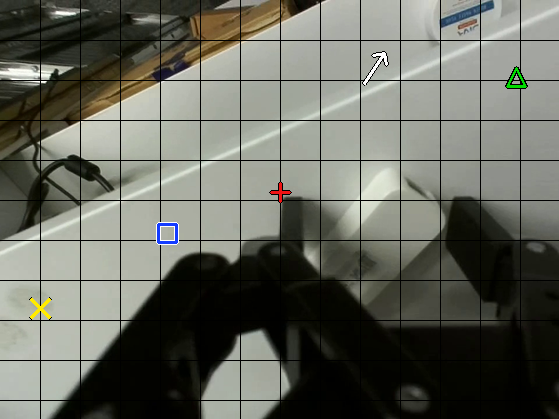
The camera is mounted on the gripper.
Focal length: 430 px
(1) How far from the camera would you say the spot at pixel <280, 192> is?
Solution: 179 millimeters
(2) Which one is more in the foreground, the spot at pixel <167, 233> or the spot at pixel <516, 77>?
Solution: the spot at pixel <516, 77>
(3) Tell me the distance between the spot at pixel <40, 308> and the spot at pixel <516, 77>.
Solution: 230 millimeters
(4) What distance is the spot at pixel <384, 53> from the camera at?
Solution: 445 millimeters
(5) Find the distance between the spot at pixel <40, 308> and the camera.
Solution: 213 millimeters
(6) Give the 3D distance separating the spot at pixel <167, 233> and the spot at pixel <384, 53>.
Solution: 347 millimeters
